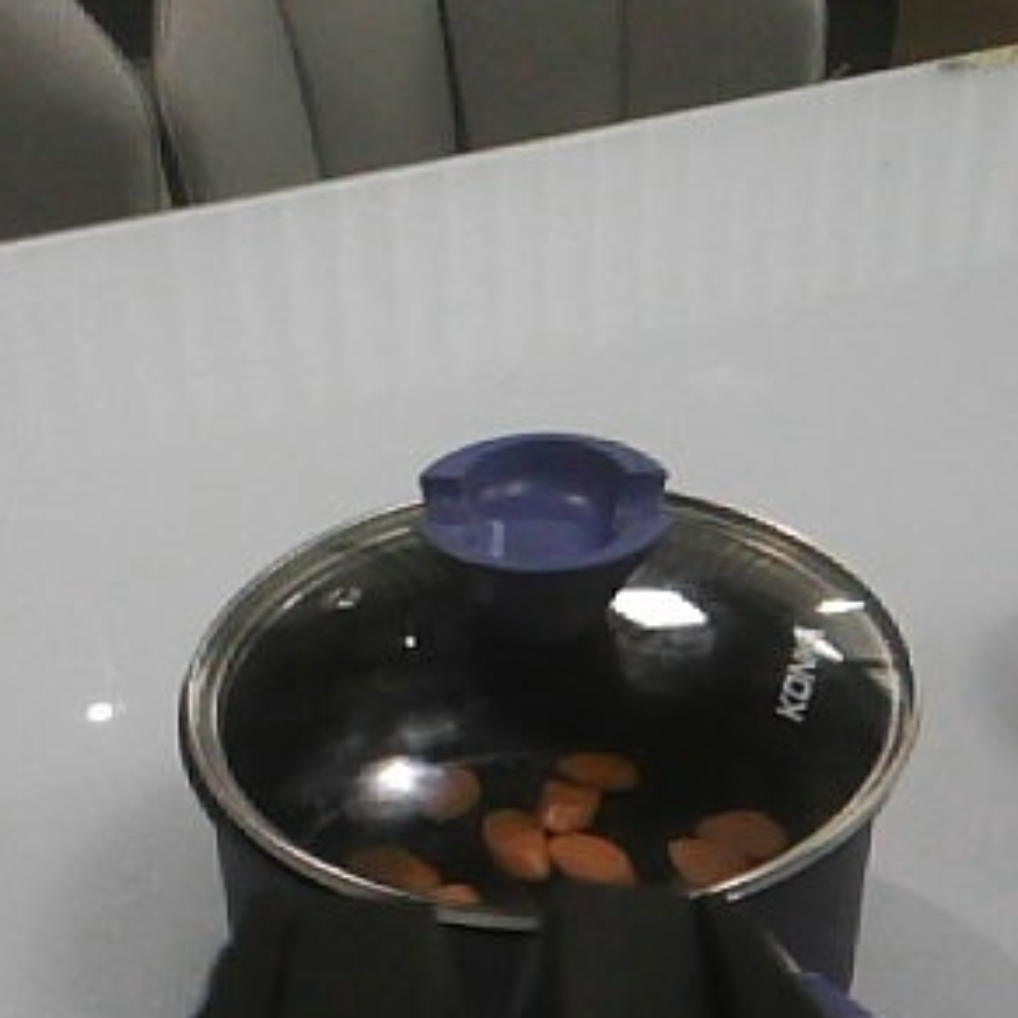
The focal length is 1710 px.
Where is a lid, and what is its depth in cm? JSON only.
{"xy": [515, 683], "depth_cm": 45.6}
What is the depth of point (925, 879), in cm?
47.0
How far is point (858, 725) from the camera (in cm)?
39.9
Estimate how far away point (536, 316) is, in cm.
79.0
